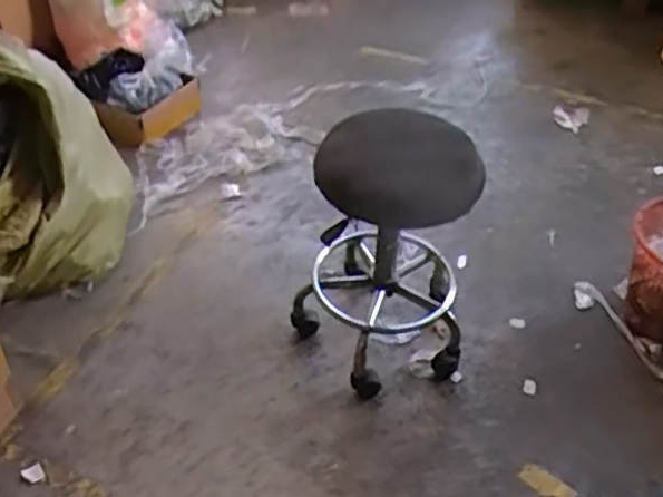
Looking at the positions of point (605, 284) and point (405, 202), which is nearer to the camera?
point (405, 202)

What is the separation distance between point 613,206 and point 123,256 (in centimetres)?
119.3

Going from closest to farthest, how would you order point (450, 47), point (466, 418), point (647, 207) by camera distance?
1. point (466, 418)
2. point (647, 207)
3. point (450, 47)

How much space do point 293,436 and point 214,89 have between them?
1084 mm

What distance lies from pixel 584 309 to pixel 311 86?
1087mm

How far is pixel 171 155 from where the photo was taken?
190.1 cm

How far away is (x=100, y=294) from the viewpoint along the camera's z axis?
1.693m

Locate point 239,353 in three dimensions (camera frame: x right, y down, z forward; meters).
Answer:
(-0.196, 0.223, 1.627)

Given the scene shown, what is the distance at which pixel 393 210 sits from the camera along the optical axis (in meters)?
1.398

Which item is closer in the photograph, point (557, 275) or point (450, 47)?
point (557, 275)

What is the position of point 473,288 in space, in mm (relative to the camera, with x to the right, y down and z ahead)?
(329, 92, 1781)

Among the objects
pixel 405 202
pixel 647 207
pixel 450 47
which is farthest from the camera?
pixel 450 47

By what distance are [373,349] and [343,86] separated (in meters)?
1.030

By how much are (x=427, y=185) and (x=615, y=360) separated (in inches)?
23.52

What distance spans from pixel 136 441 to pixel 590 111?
164.1cm

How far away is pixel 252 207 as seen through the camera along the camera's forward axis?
187.3cm

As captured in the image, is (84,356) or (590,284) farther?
(590,284)

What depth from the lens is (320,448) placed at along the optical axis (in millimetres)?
1460

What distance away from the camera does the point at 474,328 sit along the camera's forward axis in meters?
1.702

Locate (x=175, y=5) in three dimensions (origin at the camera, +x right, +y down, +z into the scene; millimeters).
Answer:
(-452, -706, 2226)

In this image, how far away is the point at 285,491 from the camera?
55.66 inches

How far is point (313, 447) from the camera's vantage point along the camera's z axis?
1.458 metres

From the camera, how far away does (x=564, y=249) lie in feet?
6.256
